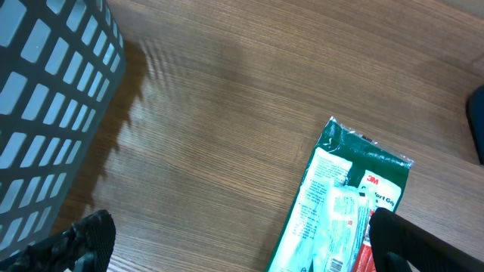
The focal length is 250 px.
Give the lateral move that would center the gripper on the green glove package at [355, 177]. (in metres) Answer in a sentence.
=> The sideways correction needed to align the end effector with the green glove package at [355, 177] is 0.148 meters right.
What is the separation between the fingertips and the green packet at [350, 162] in metres? Answer in a sentence.
=> The straight-line distance between the gripper tips and the green packet at [350, 162] is 0.268 meters.
How far forward, along the gripper's axis, is the green glove package at [355, 177] from the tips of the jaws in metres? Answer in a sentence.
=> Looking down the gripper's axis, the fingertips are behind the green glove package at [355, 177] by 0.192 meters.
